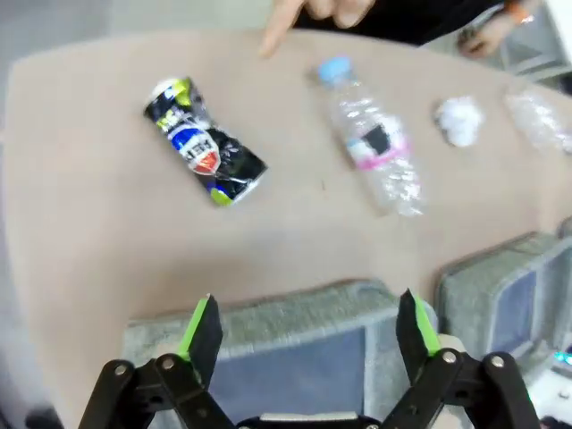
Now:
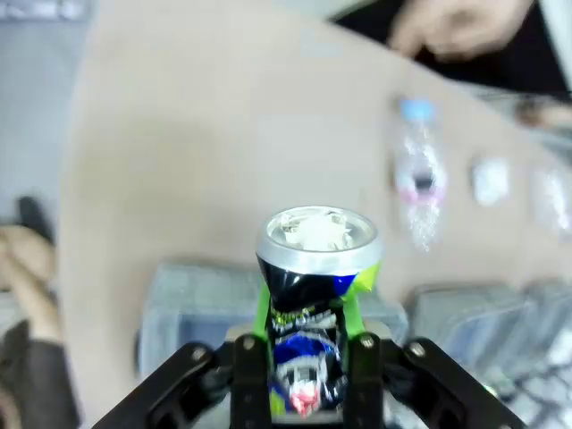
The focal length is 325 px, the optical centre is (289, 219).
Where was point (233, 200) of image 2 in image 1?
[176, 229]
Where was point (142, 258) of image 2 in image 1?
[105, 319]
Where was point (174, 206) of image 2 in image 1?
[119, 254]
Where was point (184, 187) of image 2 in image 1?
[122, 230]
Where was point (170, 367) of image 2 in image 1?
on the gripper
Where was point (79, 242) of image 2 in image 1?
[43, 316]
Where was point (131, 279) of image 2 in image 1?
[102, 345]
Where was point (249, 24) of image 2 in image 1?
[140, 56]
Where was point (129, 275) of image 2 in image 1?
[98, 341]
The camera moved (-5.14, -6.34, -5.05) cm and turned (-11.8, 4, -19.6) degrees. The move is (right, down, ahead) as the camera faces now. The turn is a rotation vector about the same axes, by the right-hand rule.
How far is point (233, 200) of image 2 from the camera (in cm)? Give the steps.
Same point in image 1: (176, 229)
Lens distortion: small
With the camera's turn undone = (176, 229) rotated by (11.8, -4, 19.6) degrees = (162, 117)
Shift in y = 117 - 200 = -83 px
Pixels from centre = 117 - 219 = -102 px
Depth = (focal length · move down - pixels from centre · move ahead) / shift = (325 · (-6.34) - (-102) · (-5.05)) / (-83) = (-2060.5 - 515.1) / (-83) = -2575.6 / (-83) = 31.0 cm
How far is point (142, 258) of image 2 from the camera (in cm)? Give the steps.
Same point in image 1: (105, 319)
Lens distortion: too large to triangulate
Depth ≈ 30.0 cm
